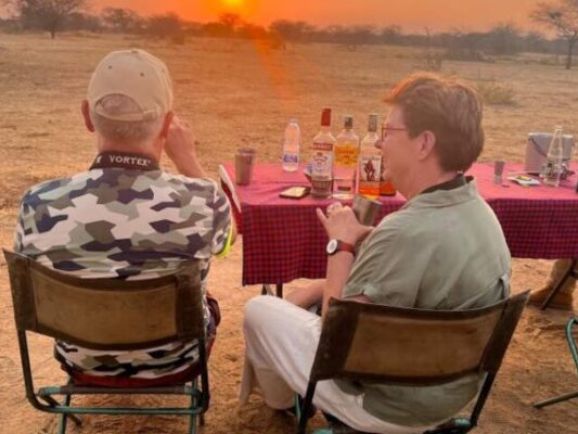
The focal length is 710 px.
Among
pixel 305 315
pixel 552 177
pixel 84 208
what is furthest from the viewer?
pixel 552 177

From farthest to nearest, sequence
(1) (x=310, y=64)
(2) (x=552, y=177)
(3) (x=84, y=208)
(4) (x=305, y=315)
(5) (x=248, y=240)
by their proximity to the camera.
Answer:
(1) (x=310, y=64) → (2) (x=552, y=177) → (5) (x=248, y=240) → (4) (x=305, y=315) → (3) (x=84, y=208)

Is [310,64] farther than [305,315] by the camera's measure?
Yes

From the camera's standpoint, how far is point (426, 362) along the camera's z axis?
1.97m

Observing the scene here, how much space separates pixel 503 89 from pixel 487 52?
29203 mm

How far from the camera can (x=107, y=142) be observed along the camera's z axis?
2141 millimetres

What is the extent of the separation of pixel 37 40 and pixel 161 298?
35.4 m

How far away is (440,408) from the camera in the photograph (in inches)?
83.8

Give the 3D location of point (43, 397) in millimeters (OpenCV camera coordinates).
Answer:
(-790, 582, 2272)

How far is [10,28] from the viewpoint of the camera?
44.5m

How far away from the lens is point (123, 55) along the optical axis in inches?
86.1

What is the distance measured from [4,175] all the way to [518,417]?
6.14 meters

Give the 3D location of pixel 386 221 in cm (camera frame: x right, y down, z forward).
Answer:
(28, 1, 201)

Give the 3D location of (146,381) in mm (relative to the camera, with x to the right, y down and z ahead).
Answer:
(-468, 541, 2326)

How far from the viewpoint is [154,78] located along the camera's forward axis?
2160mm

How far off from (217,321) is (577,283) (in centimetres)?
334

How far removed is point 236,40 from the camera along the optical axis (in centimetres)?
4781

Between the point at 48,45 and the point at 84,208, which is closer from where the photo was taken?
the point at 84,208

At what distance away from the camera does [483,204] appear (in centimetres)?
213

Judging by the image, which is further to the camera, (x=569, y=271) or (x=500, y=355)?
(x=569, y=271)

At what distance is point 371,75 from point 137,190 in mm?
22204

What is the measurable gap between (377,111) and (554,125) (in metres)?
3.41

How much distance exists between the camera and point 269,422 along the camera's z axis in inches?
124
